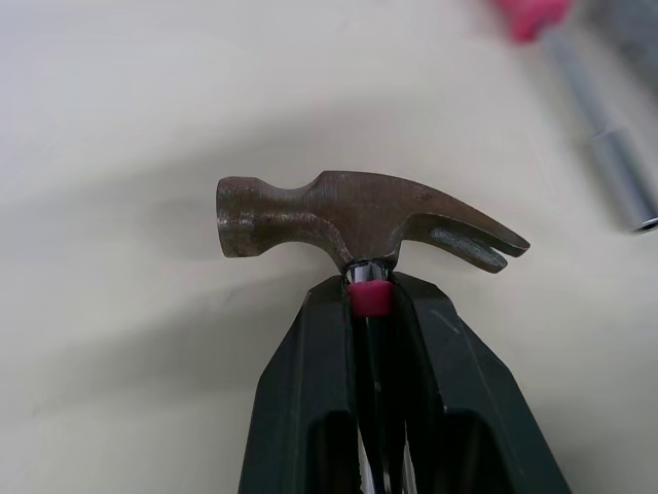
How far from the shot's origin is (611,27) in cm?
14.6

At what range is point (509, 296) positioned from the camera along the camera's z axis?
0.353 feet

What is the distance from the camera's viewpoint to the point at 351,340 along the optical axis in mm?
69

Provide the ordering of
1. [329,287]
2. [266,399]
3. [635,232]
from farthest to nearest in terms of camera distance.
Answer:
[635,232]
[329,287]
[266,399]

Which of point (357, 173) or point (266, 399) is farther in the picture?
point (357, 173)

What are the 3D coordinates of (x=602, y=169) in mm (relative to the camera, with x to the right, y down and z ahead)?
(85, -26, 127)

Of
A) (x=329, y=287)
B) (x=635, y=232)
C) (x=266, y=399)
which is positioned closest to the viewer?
(x=266, y=399)

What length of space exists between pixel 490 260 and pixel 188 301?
0.08 meters

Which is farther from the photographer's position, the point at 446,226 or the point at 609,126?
the point at 609,126

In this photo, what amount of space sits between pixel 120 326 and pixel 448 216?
0.09m

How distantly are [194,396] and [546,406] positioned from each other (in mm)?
84

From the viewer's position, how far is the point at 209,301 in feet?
0.36

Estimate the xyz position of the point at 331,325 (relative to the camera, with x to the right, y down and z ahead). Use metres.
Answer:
(0.000, 0.013, 0.071)

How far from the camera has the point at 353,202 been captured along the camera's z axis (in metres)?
0.10

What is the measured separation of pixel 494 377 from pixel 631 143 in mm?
113

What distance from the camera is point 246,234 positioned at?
0.09m

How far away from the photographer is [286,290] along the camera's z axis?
4.38 inches

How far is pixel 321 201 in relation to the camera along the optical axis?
0.10 m

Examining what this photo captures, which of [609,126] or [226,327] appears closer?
[226,327]

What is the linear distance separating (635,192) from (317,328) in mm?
112

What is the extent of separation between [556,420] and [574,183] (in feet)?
0.24

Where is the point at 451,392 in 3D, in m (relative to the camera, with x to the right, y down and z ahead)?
(0.018, 0.021, 0.060)

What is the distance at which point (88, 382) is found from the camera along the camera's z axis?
0.336ft
